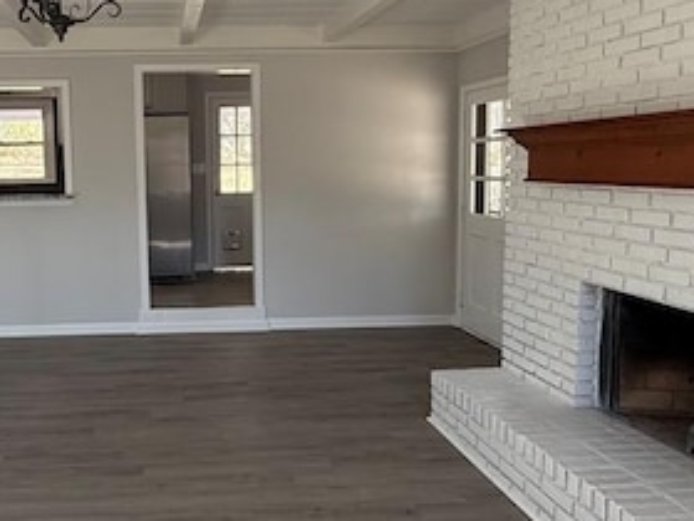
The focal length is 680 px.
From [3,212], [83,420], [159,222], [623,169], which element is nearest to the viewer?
[623,169]

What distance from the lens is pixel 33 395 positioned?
3.86 m

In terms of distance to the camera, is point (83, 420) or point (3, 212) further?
point (3, 212)

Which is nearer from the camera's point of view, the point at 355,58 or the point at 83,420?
the point at 83,420

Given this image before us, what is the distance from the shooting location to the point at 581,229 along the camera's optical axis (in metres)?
3.22

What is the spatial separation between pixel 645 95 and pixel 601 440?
4.31 feet

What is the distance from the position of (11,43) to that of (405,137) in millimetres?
3244

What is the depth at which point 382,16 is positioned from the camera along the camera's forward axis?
5.11 meters

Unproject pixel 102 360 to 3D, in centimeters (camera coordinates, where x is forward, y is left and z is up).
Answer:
(461, 174, -71)

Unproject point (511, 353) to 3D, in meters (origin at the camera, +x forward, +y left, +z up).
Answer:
(3.77, -0.78, -0.46)

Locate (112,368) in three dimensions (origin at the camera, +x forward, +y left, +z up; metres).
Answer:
(4.46, 1.61, -0.73)

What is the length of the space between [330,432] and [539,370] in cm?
103

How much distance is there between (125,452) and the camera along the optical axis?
3.19m

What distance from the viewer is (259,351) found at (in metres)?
5.07

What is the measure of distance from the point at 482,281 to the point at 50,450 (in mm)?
3584

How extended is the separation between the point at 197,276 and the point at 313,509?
545 centimetres

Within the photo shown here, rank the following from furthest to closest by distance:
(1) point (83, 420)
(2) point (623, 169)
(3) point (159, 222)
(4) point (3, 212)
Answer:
1. (3) point (159, 222)
2. (4) point (3, 212)
3. (1) point (83, 420)
4. (2) point (623, 169)

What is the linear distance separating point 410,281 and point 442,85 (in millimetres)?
1622

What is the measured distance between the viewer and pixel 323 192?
18.6ft

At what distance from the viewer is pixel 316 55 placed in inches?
216

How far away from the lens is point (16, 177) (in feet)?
19.9

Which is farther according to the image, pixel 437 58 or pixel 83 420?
pixel 437 58

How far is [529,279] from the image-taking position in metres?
3.62
